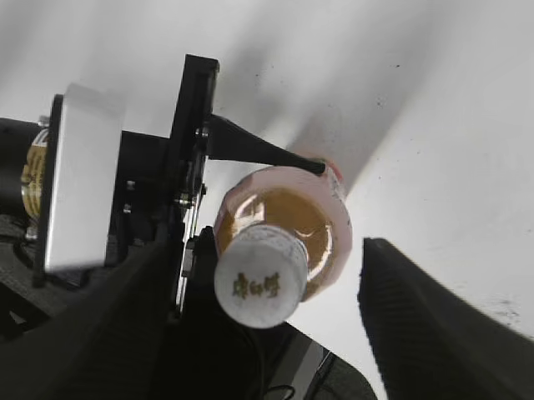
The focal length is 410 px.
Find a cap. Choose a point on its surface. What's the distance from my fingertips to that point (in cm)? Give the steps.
Where the fingertips would meet: at (265, 270), depth ≈ 12.1 cm
Cap: at (259, 286), depth ≈ 12.7 cm
Ahead = object depth − fingertip depth = 12.7 − 12.1 = 0.6 cm
Right of the fingertips ≈ -0.2 cm
Down from the fingertips ≈ 0.6 cm
Total distance = √(ahead² + right² + down²) = √(0.6² + (-0.2)² + 0.6²) = 0.9 cm
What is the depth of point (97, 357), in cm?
7.3
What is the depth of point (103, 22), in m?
0.360
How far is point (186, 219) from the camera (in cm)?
25.1
